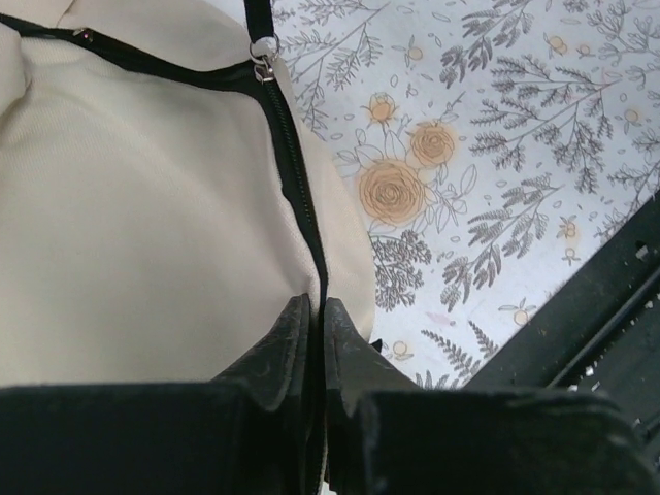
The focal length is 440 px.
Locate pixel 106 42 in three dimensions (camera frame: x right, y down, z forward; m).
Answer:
(-0.099, -0.091, 0.195)

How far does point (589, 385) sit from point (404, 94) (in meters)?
0.202

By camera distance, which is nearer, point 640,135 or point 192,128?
point 192,128

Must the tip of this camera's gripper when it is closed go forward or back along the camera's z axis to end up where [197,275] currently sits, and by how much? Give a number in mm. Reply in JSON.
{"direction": "forward", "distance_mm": 28}

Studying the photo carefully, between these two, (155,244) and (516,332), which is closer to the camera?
(155,244)

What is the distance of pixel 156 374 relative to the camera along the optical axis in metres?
0.174

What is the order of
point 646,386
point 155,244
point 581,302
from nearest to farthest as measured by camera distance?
point 155,244, point 646,386, point 581,302

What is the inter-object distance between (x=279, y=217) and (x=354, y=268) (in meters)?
0.046

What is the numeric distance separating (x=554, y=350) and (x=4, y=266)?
284 millimetres

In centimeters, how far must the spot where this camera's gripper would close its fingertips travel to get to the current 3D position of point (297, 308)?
2.0

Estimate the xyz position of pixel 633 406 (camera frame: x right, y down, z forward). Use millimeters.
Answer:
(169, 89, 246)

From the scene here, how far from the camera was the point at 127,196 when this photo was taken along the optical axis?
18.0cm

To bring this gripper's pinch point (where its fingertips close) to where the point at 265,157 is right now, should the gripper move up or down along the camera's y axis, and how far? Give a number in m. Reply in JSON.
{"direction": "up", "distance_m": 0.058}

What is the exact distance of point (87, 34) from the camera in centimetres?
19.5

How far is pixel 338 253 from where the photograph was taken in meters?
0.195

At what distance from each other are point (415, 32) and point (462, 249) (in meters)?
0.148

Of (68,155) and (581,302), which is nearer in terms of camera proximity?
(68,155)

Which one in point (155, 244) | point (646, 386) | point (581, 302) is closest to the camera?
point (155, 244)

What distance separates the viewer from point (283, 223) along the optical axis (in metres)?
0.173

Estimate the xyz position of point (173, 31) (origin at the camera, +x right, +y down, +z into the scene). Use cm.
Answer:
(-7.0, -9.7, 19.8)

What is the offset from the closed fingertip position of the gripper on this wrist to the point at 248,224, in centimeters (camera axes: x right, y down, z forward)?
(-2.9, -3.0, 2.9)

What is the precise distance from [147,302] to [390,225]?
14.1cm

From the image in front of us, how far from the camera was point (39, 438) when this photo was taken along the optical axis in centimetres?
3.1

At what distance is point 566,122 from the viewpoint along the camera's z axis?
0.287m

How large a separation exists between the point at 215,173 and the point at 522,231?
0.183m

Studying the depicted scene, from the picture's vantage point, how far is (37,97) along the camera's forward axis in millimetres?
185

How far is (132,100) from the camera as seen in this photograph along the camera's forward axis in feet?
0.627
